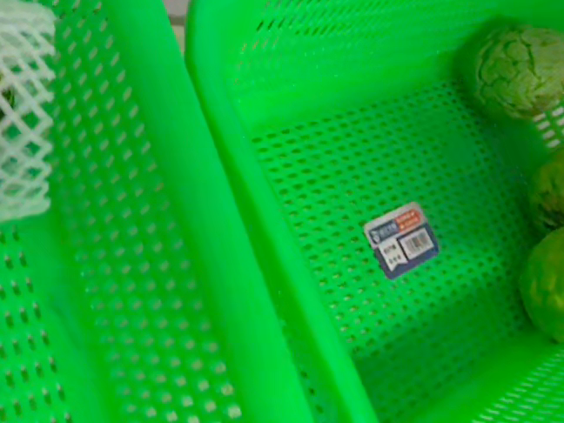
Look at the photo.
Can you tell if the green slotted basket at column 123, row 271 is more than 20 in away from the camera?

no

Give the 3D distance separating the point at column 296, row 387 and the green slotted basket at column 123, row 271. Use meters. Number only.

0.082

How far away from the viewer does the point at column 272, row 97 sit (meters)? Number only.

0.342

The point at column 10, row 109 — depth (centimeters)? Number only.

19.8

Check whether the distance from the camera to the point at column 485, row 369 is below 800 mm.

yes

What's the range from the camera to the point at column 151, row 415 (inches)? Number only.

8.9

